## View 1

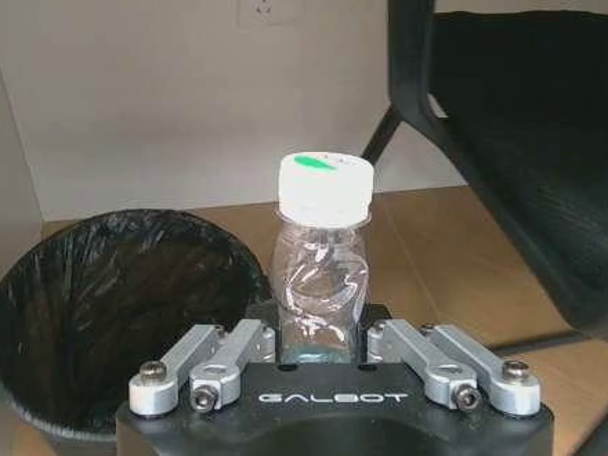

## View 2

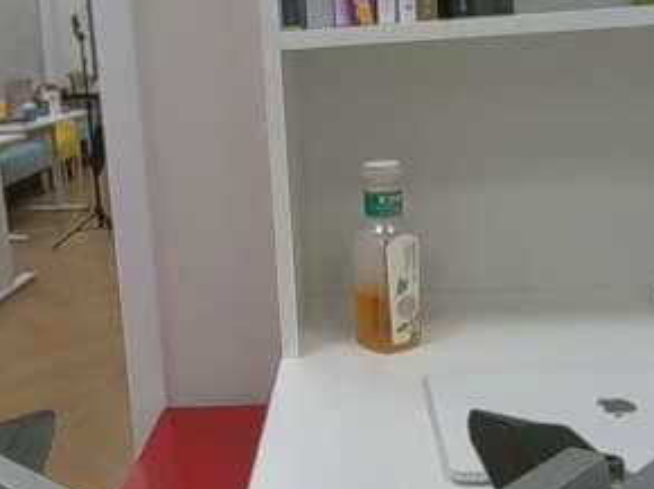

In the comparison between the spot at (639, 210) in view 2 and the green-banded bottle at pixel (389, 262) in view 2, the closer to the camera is the green-banded bottle at pixel (389, 262) in view 2.
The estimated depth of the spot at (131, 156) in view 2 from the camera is 116 cm.
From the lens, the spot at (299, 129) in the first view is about 91 cm away.
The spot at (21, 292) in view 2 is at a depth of 404 cm.
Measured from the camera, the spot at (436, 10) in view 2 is 91 cm away.
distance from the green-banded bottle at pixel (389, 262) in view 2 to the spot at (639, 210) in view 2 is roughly 39 cm
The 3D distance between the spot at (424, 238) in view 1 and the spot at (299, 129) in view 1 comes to 32 cm.
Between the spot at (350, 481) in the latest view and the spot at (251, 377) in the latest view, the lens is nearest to the spot at (350, 481) in the latest view.
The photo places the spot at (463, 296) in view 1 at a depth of 93 cm.
